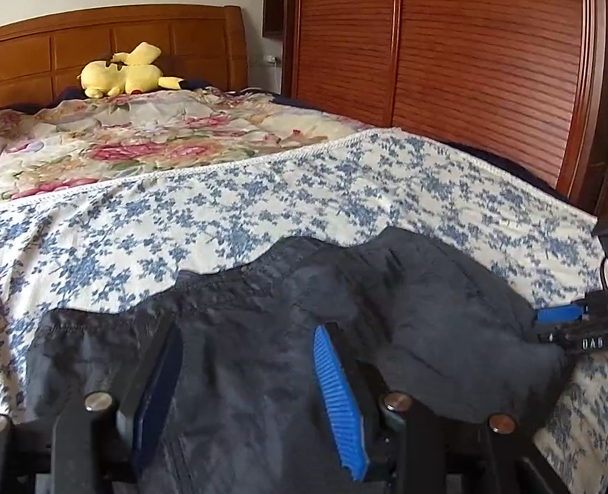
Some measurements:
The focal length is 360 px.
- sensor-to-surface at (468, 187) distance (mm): 724
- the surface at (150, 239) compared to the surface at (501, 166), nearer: surface at (150, 239)
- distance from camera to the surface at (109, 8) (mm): 1331
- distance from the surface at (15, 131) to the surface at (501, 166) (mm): 1599
